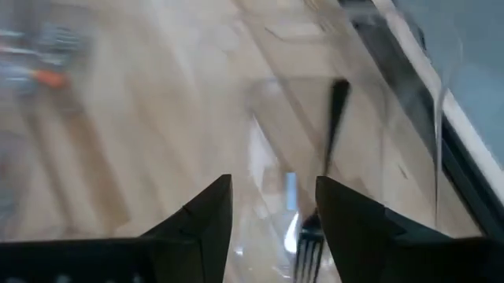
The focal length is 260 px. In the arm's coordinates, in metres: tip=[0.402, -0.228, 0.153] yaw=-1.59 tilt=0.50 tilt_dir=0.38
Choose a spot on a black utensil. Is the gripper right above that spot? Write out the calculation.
Black utensil: at (310, 242)
Spot straight below the gripper: (298, 173)
Offset right in the image ~ 0.012 m
Offset up in the image ~ -0.069 m
Image right, in the arm's axes = (cos(yaw), sin(yaw)) = (cos(-1.59), sin(-1.59)) = (-0.019, -1.000)
Image up, in the arm's axes = (-sin(yaw), cos(yaw)) = (1.000, -0.019)
Move = offset right * image right + offset up * image up = 0.012 * (-0.019, -1.000) + (-0.069) * (1.000, -0.019) = (-0.069, -0.011) m
New position = tip + move = (0.402, -0.228) + (-0.069, -0.011) = (0.333, -0.239) m
Length of the move = sqrt((-0.069)**2 + (-0.011)**2) = 0.070 m
Lined up (within 0.02 m)? 0.070 >= 0.02, so no
